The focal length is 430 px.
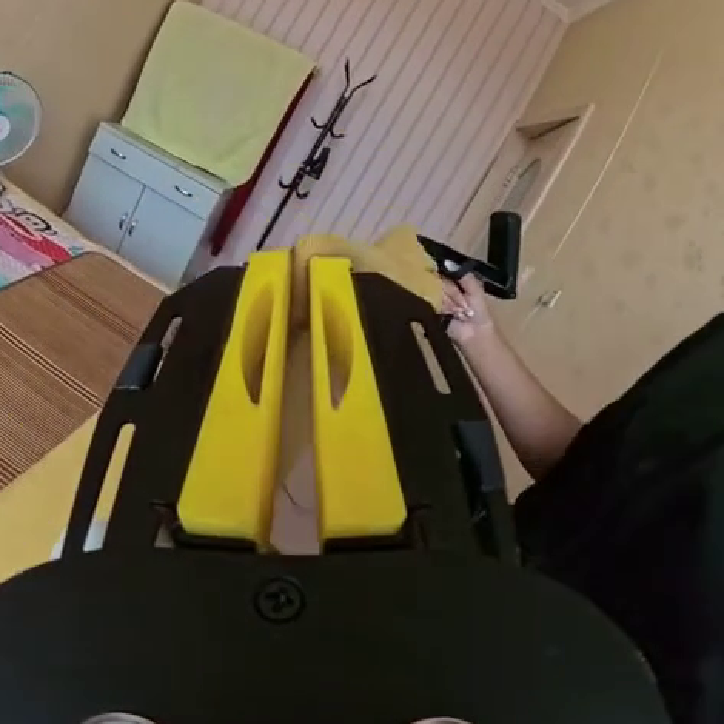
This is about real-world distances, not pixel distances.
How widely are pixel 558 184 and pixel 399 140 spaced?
107.4cm

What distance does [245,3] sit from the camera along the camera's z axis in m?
1.910

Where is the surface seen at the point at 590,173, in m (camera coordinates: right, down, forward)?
(0.909, -0.673, 1.459)

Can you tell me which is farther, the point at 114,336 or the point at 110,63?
the point at 110,63

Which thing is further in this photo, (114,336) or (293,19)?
(293,19)

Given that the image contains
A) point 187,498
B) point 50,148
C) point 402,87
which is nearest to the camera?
point 187,498

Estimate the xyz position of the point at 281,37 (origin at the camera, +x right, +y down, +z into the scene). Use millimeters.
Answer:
(-431, -1867, 2021)

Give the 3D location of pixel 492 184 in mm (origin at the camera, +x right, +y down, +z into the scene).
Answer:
(813, -1030, 2421)

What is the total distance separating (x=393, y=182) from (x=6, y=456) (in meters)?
2.376

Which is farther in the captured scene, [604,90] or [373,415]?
[604,90]

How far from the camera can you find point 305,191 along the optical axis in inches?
90.19

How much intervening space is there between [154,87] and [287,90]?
0.741m

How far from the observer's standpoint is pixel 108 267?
3.996 ft

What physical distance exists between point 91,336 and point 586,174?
1775 millimetres

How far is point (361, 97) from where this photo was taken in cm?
221.0

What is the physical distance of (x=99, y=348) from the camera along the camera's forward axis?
93.8cm

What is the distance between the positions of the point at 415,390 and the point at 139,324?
1213mm

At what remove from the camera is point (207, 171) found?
6.649 feet

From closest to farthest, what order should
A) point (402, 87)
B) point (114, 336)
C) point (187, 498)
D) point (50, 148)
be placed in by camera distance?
point (187, 498)
point (114, 336)
point (50, 148)
point (402, 87)

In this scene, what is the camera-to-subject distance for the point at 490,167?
2.439 m

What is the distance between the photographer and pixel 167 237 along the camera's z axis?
2.023 metres

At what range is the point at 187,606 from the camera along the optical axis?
5.1 centimetres

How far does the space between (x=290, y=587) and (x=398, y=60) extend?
2744 millimetres
